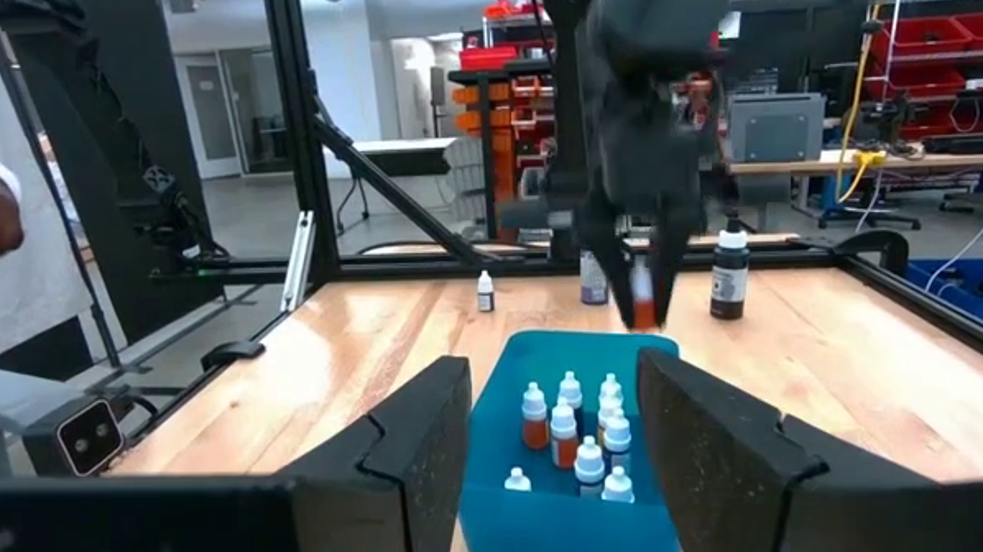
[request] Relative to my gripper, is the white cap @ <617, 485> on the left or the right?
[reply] right
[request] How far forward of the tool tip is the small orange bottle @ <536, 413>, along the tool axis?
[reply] approx. 23.5 centimeters
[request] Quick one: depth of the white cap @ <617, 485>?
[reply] approx. 32.5 centimeters
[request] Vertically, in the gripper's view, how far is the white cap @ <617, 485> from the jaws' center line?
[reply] down 17.8 centimeters
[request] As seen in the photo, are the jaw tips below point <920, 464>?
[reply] no
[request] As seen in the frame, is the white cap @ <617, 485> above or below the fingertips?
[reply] below
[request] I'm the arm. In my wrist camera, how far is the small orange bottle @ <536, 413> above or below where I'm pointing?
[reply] down 17.6 centimeters
